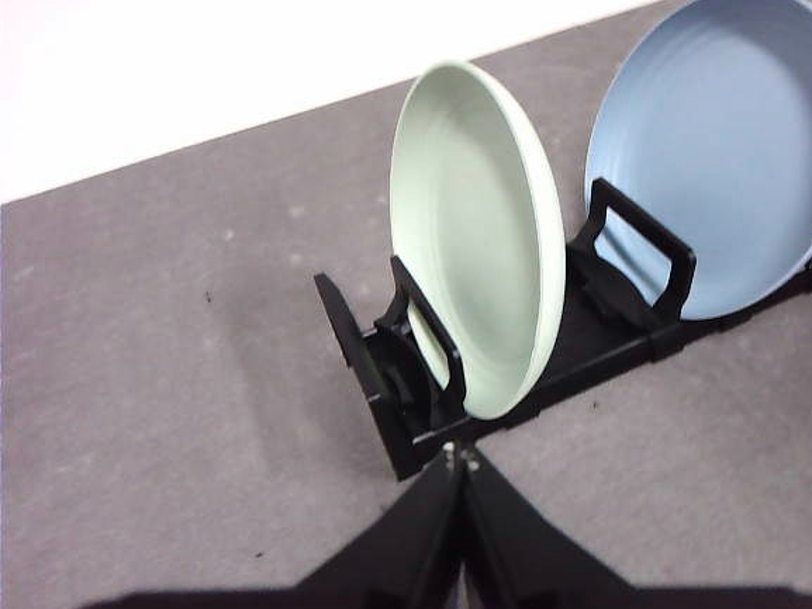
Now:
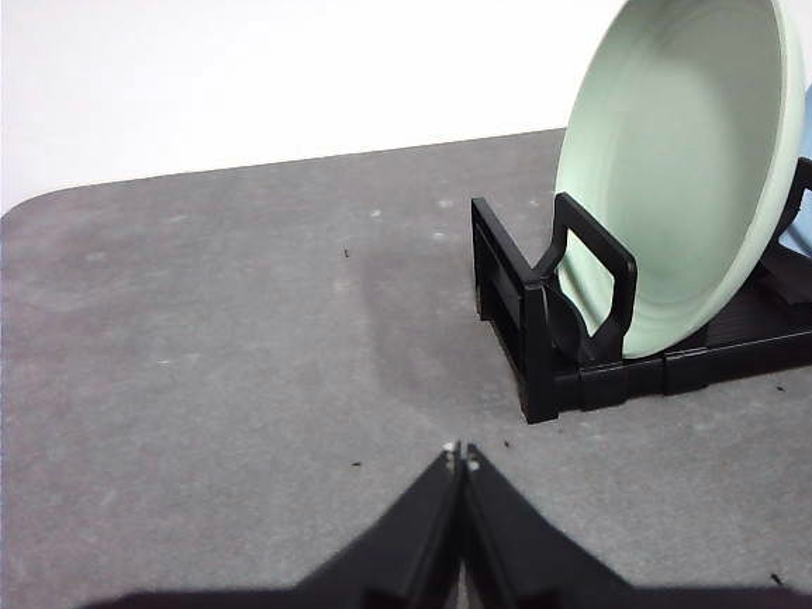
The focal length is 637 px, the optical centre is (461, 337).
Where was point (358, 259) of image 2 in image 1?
[221, 304]
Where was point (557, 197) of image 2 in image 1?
[393, 259]
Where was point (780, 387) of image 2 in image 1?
[596, 404]
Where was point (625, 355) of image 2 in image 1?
[468, 412]
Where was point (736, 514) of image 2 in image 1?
hidden
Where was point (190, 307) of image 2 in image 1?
[69, 395]
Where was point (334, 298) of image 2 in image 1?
[207, 361]
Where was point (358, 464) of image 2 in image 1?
[260, 555]
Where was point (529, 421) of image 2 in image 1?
[399, 478]
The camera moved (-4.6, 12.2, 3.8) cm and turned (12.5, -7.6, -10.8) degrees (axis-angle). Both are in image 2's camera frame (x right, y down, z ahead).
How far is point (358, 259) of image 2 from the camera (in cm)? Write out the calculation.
Same point in image 1: (221, 304)
Lens distortion: small
Corrected for the turn = (221, 304) rotated by (-12.5, 7.6, 10.8) degrees = (309, 406)
Shift in y = 406 - 259 = 147 px
Pixels from centre = 406 - 337 = 69 px
Depth = (focal length · move down - pixels from centre · move ahead) / shift = (637 · 12.2 - 69 · 3.8) / 147 = (7771.4 - 262.2) / 147 = 7509.2 / 147 = 51.1 cm
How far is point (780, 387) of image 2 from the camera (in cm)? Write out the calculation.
Same point in image 1: (596, 404)
Lens distortion: small
Corrected for the turn = (596, 404) rotated by (-12.5, 7.6, 10.8) degrees = (667, 591)
Shift in y = 591 - 387 = 204 px
Pixels from centre = 591 - 337 = 254 px
Depth = (focal length · move down - pixels from centre · move ahead) / shift = (637 · 12.2 - 254 · 3.8) / 204 = (7771.4 - 965.2) / 204 = 6806.2 / 204 = 33.4 cm
